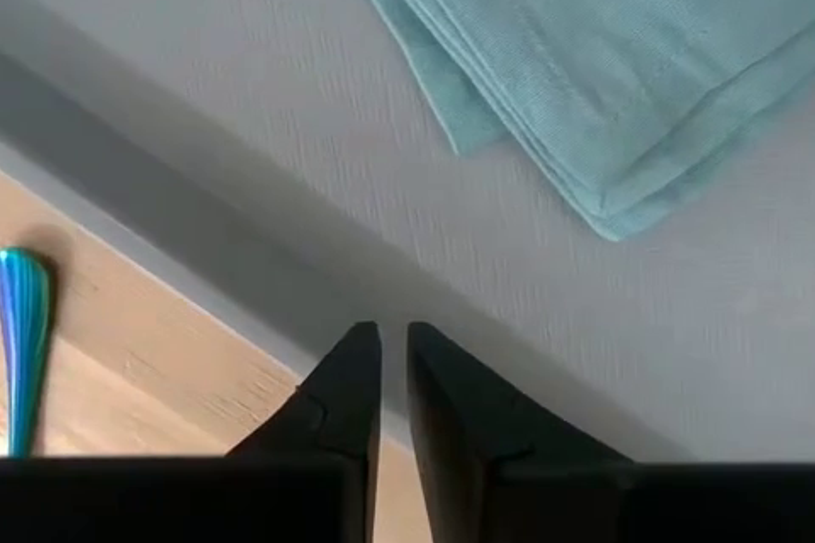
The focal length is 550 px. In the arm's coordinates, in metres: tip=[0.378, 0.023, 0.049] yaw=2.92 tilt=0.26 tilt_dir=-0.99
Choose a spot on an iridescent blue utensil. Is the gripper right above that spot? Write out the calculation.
Iridescent blue utensil: at (19, 326)
Spot straight below the gripper: (417, 300)
Offset right in the image ≈ -0.122 m
Offset up in the image ≈ -0.011 m
Image right, in the arm's axes = (cos(yaw), sin(yaw)) = (cos(2.92), sin(2.92)) = (-0.976, 0.220)
Image up, in the arm's axes = (-sin(yaw), cos(yaw)) = (-0.220, -0.976)
Move = offset right × image right + offset up × image up = -0.122 × (-0.976, 0.220) + (-0.011) × (-0.220, -0.976) = (0.121, -0.016) m
Target = tip + move = (0.378, 0.023) + (0.121, -0.016) = (0.499, 0.007) m
Length of the move = √(0.121² + (-0.016)²) = 0.122 m
Lined up (within 0.02 m)? 0.122 ≥ 0.02, so no
